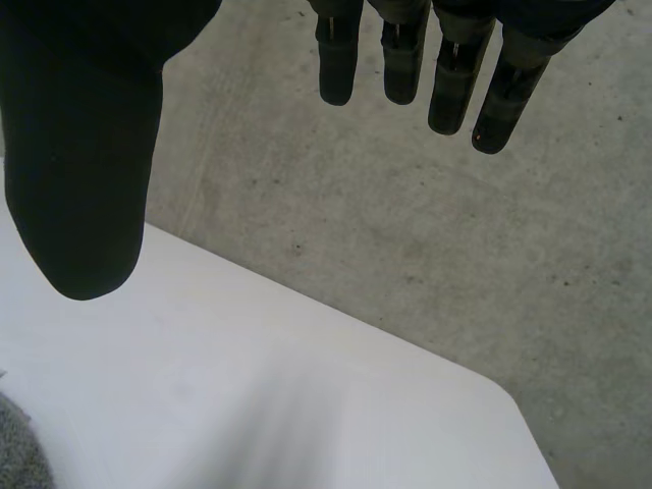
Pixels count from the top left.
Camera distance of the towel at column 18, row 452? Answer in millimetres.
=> Close to 275 mm.
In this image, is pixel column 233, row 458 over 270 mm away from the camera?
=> yep
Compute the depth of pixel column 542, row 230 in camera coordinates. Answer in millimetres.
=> About 642 mm.
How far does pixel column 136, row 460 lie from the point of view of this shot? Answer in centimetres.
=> Roughly 30.4 cm from the viewpoint.
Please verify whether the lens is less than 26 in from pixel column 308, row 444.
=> yep
